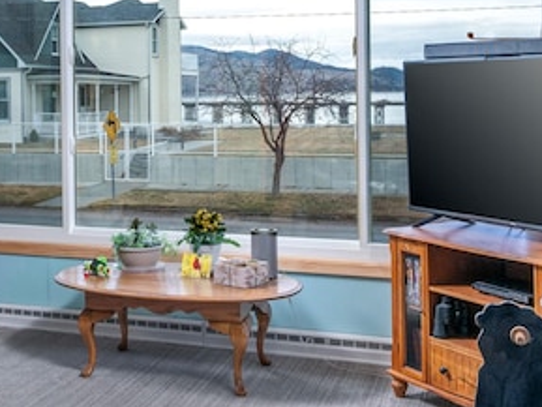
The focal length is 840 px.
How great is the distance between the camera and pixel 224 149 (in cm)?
432

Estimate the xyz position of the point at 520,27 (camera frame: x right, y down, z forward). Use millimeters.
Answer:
(1112, -793, 3819)

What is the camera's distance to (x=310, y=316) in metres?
4.11

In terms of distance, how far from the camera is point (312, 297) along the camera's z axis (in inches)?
162

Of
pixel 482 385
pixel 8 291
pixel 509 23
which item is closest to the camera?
pixel 482 385

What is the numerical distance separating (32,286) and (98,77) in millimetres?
1183

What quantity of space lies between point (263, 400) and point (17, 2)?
2.57 metres

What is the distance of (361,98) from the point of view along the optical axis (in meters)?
4.04

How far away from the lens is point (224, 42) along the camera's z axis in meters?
4.25

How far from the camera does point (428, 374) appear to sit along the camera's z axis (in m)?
3.48

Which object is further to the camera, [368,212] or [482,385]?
[368,212]

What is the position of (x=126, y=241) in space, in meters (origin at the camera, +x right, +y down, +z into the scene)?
(-0.69, 0.18, 3.99)

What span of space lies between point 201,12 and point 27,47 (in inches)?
41.3

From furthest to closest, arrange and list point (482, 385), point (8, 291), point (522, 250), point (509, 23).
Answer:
point (8, 291)
point (509, 23)
point (522, 250)
point (482, 385)

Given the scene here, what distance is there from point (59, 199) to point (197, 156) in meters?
0.86

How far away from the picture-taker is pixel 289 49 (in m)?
4.17

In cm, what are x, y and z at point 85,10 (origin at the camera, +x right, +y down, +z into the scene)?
(-101, -105, 445)

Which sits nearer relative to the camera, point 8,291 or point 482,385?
point 482,385

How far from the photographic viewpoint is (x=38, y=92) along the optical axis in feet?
14.8

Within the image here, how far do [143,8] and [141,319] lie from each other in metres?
1.63

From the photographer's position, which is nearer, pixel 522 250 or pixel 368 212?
pixel 522 250

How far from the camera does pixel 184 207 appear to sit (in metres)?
4.45

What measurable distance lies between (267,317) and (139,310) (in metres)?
0.80
